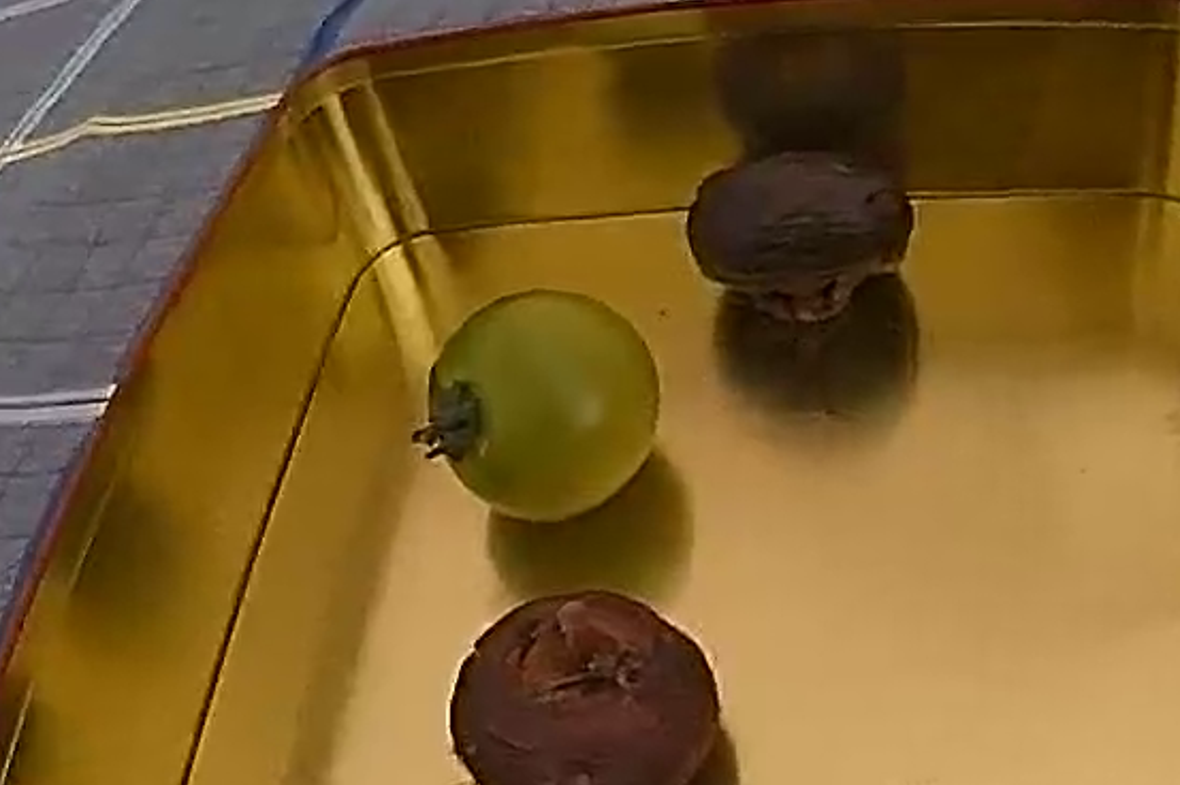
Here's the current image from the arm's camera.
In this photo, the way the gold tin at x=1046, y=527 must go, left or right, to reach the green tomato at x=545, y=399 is left.
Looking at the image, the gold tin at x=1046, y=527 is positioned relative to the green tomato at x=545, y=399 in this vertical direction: down.
